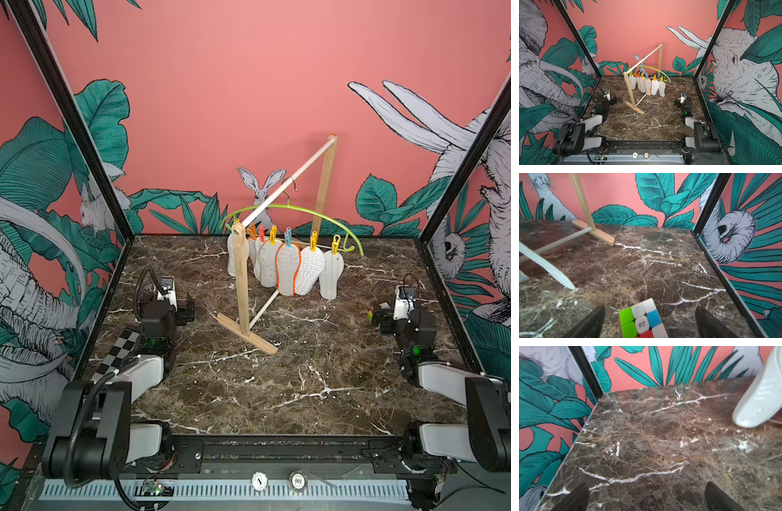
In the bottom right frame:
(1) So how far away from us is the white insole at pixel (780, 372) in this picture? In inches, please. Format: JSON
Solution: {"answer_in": 6.7}
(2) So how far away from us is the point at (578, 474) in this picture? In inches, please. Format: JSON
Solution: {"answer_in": 10.2}
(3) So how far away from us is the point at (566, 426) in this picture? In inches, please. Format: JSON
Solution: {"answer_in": 13.9}
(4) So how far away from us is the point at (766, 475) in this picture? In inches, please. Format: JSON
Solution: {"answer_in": 8.1}
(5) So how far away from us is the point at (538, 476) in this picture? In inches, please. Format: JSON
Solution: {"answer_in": 10.9}
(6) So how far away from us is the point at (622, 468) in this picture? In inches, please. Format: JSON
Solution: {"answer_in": 10.0}
